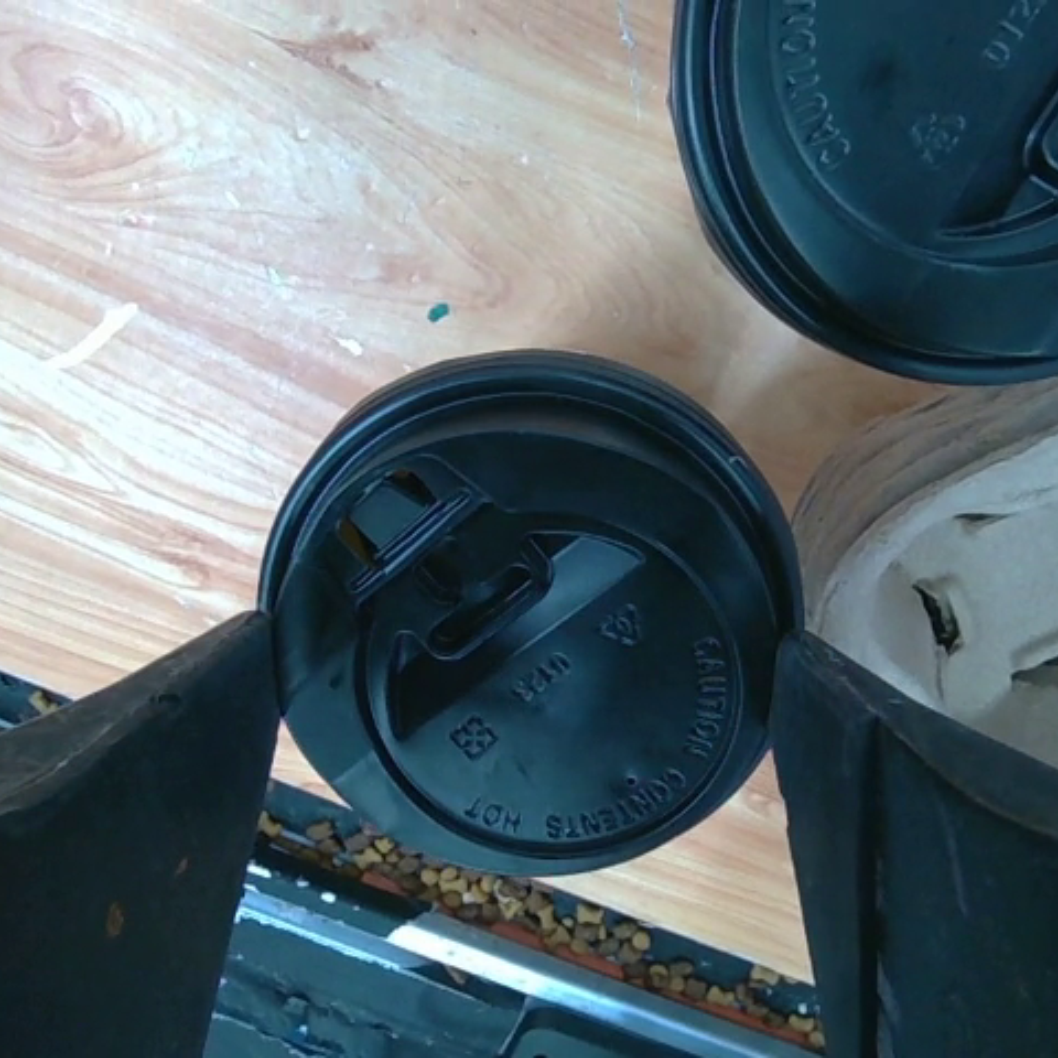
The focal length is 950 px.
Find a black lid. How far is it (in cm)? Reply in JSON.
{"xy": [527, 578], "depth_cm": 14.2}
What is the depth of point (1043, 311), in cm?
12.5
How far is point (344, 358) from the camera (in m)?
0.252
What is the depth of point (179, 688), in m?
0.110
